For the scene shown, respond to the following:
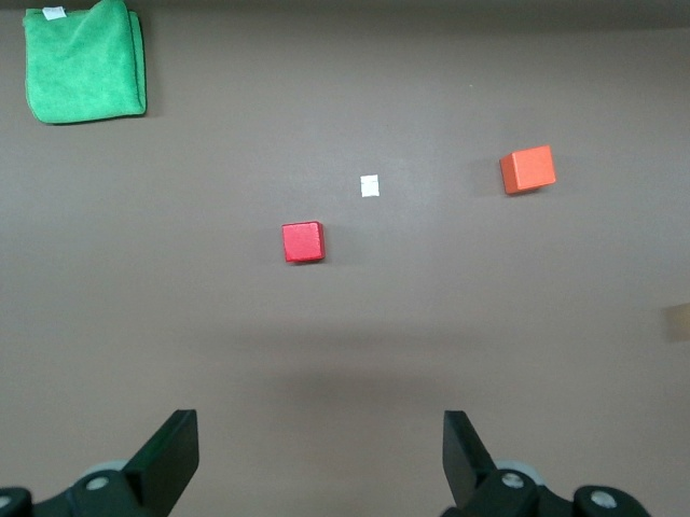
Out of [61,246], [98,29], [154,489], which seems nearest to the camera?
[154,489]

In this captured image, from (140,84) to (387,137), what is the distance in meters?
0.354

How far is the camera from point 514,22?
564 millimetres

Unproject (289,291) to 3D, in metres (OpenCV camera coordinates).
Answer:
(-0.084, 0.040, 0.601)

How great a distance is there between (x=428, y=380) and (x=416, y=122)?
1.200ft

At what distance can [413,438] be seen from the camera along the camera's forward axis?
0.605 meters

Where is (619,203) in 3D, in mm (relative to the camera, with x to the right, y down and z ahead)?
(375, -83, 573)

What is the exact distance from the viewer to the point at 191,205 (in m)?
0.599

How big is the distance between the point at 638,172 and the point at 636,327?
21.6cm

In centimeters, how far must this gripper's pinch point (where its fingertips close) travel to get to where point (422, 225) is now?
45.2

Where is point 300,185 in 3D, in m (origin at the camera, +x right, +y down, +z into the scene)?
(-0.068, -0.109, 0.591)

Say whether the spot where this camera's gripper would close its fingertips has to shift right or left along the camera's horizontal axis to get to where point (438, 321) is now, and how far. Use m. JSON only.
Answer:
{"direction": "right", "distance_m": 0.138}

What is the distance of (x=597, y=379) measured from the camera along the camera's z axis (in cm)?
58.9

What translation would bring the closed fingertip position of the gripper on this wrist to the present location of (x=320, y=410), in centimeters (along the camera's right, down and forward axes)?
(-3.0, 15.4, 44.5)

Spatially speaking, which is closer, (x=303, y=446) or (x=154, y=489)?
(x=154, y=489)

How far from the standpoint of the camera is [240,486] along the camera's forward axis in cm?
62.1

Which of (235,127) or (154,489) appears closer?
(154,489)

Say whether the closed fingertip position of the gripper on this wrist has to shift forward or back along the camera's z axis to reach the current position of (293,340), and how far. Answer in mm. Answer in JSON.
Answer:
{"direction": "forward", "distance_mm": 440}

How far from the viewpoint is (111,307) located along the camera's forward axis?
61.3 centimetres

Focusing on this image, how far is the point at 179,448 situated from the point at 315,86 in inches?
21.34

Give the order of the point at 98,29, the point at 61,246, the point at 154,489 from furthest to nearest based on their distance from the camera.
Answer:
1. the point at 61,246
2. the point at 98,29
3. the point at 154,489

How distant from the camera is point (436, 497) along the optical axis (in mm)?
607

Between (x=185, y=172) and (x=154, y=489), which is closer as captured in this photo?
(x=154, y=489)

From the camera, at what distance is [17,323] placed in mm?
621

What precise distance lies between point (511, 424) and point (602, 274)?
249 millimetres

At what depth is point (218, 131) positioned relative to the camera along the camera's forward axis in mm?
591

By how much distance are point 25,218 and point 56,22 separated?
0.280 metres
